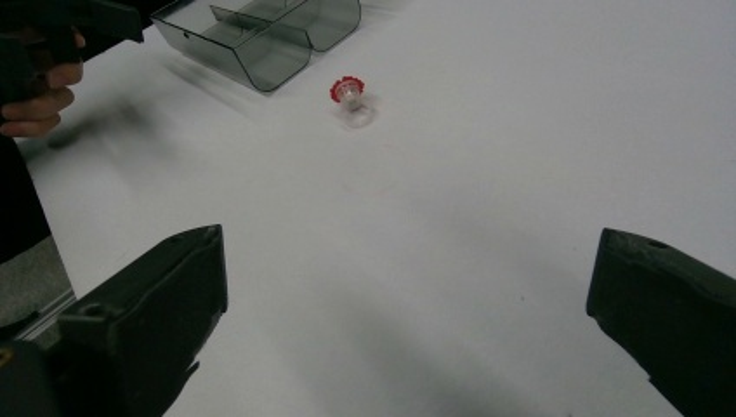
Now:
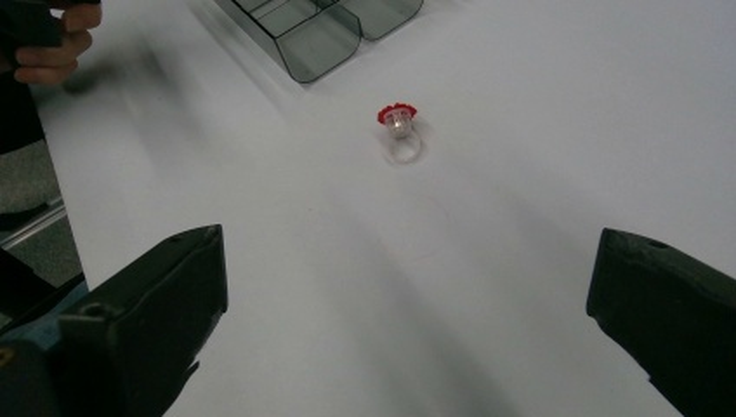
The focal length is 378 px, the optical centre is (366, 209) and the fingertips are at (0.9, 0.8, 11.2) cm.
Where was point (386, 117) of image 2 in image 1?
[337, 91]
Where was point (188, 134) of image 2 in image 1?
[163, 155]
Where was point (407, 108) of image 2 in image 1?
[354, 80]
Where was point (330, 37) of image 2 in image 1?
[285, 57]
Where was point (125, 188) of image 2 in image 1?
[107, 207]
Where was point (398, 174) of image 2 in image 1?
[355, 138]
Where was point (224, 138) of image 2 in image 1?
[197, 149]
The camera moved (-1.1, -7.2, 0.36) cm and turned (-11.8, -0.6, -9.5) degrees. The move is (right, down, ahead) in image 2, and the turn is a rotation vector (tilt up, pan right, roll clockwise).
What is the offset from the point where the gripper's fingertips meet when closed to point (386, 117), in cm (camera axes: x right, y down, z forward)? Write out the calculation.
Same point in image 1: (337, 91)
Lens distortion: small
Corrected for the turn = (337, 91) rotated by (11.8, 0.6, 9.5) degrees = (367, -5)
Parallax in y = -5 - 117 = -122 px
Pixels from centre = -5 - 209 = -214 px
Depth = (focal length · move down - pixels from centre · move ahead) / parallax = (378 · (-7.2) - (-214) · 0.36) / (-122) = (-2721.6 - (-77.04)) / (-122) = -2644.56 / (-122) = 21.7 cm
Right of the camera = (x - centre x) · depth / focal length = (386 - 366) · 21.7 / 378 = 1.1 cm
Down from the camera = (y - centre y) · depth / focal length = (117 - 209) · 21.7 / 378 = -5.3 cm
From the fingertips = (right, down, depth) - fingertips = (1.1, -5.3, 21.7) - (0.9, 0.8, 11.2) = (0.2, -6.1, 10.5) cm
Would closing now pinch that exact spot? no
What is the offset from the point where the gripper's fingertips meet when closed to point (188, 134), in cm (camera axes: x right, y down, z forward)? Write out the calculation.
Same point in image 1: (163, 155)
Lens distortion: small
Corrected for the turn = (163, 155) rotated by (11.8, 0.6, 9.5) degrees = (175, 38)
Parallax in y = 38 - 134 = -96 px
Pixels from centre = 38 - 209 = -171 px
Depth = (focal length · move down - pixels from centre · move ahead) / parallax = (378 · (-7.2) - (-171) · 0.36) / (-96) = (-2721.6 - (-61.56)) / (-96) = -2660.04 / (-96) = 27.7 cm
Right of the camera = (x - centre x) · depth / focal length = (188 - 366) · 27.7 / 378 = -13.0 cm
Down from the camera = (y - centre y) · depth / focal length = (134 - 209) · 27.7 / 378 = -5.5 cm
From the fingertips = (right, down, depth) - fingertips = (-13.0, -5.5, 27.7) - (0.9, 0.8, 11.2) = (-13.9, -6.3, 16.5) cm
Would closing now pinch that exact spot? no
